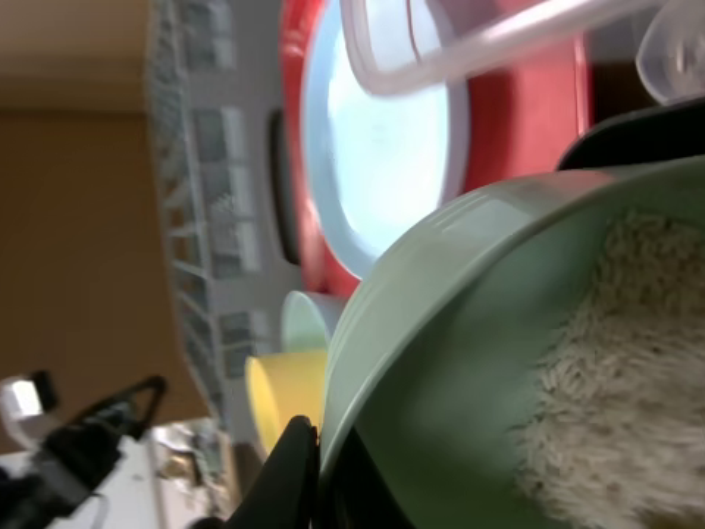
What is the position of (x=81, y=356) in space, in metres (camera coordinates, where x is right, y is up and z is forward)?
(-0.505, -0.171, 0.851)

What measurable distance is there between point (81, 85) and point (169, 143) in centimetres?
32.9

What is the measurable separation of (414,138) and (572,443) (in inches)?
7.18

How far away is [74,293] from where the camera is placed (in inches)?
33.76

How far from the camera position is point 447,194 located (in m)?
0.233

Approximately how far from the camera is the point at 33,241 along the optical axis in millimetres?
843

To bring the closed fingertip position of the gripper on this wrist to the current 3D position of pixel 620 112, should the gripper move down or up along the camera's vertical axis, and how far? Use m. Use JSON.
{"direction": "up", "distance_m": 0.084}

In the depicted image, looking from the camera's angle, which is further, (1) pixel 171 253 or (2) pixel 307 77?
(1) pixel 171 253

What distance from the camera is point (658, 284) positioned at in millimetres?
126

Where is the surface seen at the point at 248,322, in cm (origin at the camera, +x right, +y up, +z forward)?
(-9.7, -5.4, 44.1)

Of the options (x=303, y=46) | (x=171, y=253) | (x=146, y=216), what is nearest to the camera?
(x=303, y=46)

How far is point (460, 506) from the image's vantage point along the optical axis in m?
0.131

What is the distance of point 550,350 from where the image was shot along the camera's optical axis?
0.445 ft

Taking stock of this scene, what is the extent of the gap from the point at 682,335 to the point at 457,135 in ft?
0.418

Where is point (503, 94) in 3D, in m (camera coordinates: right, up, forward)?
(0.065, 0.074, 0.212)

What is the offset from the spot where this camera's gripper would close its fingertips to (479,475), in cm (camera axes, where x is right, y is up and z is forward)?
(4.2, -2.5, 4.1)

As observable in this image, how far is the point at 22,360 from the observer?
0.818 meters

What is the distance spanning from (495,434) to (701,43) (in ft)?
0.400

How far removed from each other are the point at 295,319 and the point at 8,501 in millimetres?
323

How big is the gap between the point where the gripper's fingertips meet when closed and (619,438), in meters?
0.087

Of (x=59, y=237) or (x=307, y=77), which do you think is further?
(x=59, y=237)

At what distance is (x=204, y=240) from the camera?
1.393 feet

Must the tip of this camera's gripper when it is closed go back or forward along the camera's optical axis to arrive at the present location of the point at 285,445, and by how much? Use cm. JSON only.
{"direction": "back", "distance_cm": 1.8}

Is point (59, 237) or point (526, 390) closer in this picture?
point (526, 390)

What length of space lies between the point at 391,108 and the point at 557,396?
0.671ft

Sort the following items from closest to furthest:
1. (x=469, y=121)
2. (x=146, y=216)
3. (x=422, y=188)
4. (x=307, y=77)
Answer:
(x=469, y=121), (x=422, y=188), (x=307, y=77), (x=146, y=216)

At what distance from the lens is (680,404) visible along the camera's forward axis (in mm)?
129
